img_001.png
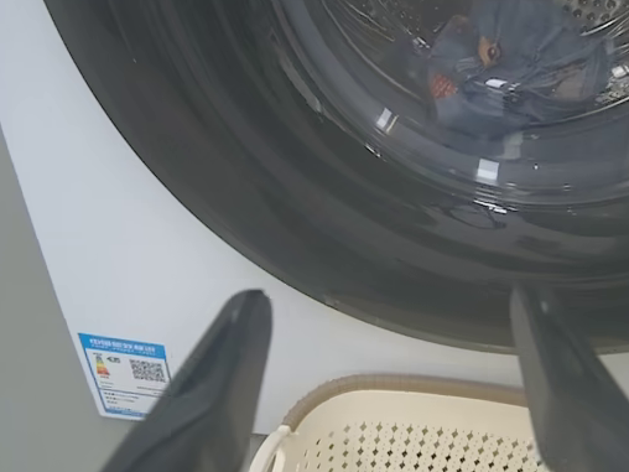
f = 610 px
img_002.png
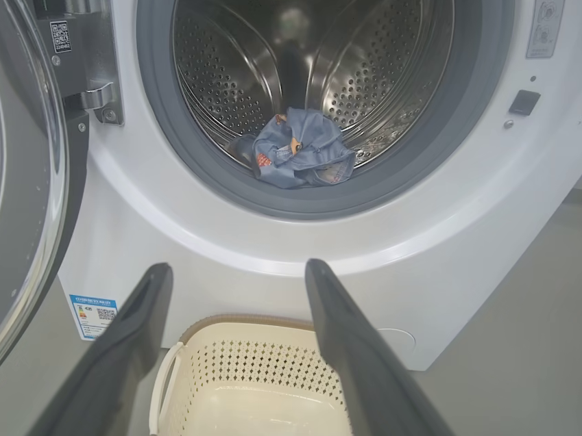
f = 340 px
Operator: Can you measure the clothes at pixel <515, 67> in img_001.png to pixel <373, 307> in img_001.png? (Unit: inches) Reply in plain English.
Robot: Straight-line distance, the clothes at pixel <515, 67> in img_001.png to pixel <373, 307> in img_001.png: 7.0 inches.
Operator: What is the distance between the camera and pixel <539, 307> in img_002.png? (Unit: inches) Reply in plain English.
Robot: Along the camera's viewing axis, pixel <539, 307> in img_002.png is 31.7 inches out.
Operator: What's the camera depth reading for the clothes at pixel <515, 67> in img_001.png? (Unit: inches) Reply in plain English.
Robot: The z-distance from the camera to the clothes at pixel <515, 67> in img_001.png is 14.7 inches.
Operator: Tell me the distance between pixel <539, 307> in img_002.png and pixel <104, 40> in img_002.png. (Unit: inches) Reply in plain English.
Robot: The distance of pixel <539, 307> in img_002.png from pixel <104, 40> in img_002.png is about 37.6 inches.
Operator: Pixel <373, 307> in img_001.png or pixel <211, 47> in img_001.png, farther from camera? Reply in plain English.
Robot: Checking pixel <373, 307> in img_001.png against pixel <211, 47> in img_001.png, the farther from the camera turns out to be pixel <373, 307> in img_001.png.
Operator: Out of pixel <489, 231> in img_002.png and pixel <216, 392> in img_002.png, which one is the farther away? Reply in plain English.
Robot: Of pixel <489, 231> in img_002.png and pixel <216, 392> in img_002.png, the one farther from the camera is pixel <216, 392> in img_002.png.
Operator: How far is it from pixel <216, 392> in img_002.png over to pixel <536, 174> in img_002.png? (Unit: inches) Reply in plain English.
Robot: As the crow flies, pixel <216, 392> in img_002.png to pixel <536, 174> in img_002.png is 19.4 inches.
